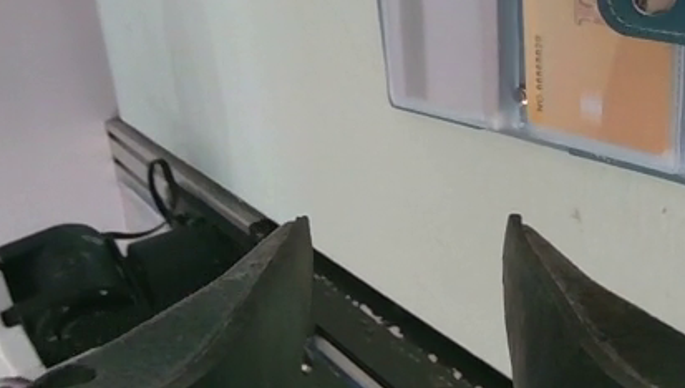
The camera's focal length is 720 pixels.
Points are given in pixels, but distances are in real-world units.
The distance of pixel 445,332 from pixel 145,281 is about 26.3 cm.
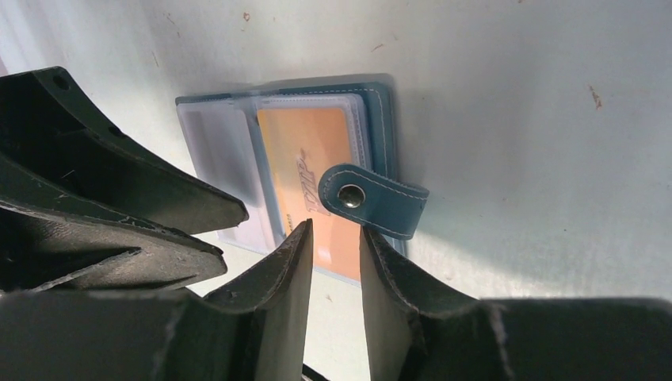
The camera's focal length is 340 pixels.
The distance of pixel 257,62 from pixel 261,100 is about 2.1 cm.
